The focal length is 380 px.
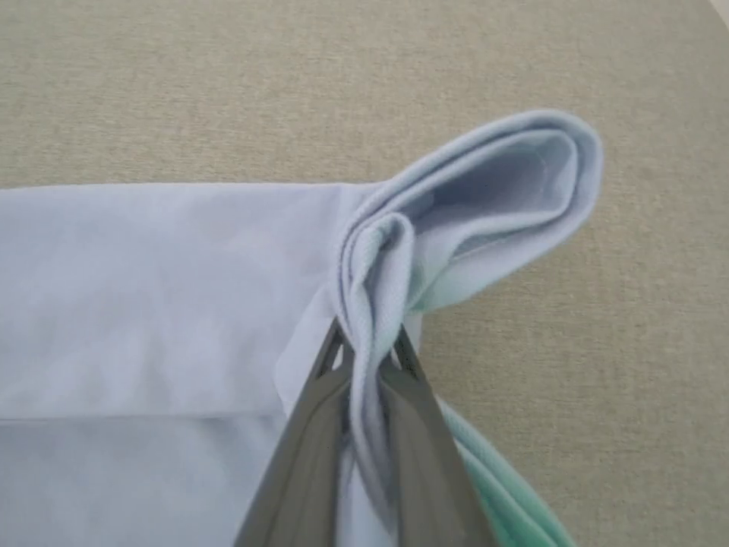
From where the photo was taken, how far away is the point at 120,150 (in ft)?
0.651

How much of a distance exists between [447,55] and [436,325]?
0.569 ft

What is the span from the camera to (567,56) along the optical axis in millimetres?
240

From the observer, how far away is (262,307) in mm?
164

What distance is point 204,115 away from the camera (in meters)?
0.208

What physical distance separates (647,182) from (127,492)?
0.292 meters

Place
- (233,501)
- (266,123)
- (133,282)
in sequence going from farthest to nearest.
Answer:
(266,123) → (133,282) → (233,501)

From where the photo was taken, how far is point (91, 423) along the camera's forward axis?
0.152 metres

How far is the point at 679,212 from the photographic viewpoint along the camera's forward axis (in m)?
0.200

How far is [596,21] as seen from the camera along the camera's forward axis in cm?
25.9

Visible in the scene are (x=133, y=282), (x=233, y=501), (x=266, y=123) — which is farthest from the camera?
(x=266, y=123)

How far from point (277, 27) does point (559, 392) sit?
26.6 centimetres

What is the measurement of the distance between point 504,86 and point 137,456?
0.267 m

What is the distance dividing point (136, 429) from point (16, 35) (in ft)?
0.906

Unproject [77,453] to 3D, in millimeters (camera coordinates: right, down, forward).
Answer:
(-116, 73, 148)

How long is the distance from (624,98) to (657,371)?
168 millimetres

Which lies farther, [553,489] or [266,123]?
[266,123]

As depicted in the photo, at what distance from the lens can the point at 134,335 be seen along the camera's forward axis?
0.161 m

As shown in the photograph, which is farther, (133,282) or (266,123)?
(266,123)

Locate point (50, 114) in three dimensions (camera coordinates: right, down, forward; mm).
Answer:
(-179, -91, 208)

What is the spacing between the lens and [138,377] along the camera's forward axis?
0.511ft

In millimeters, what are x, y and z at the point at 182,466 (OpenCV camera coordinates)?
(-72, 77, 148)

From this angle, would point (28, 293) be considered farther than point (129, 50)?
No
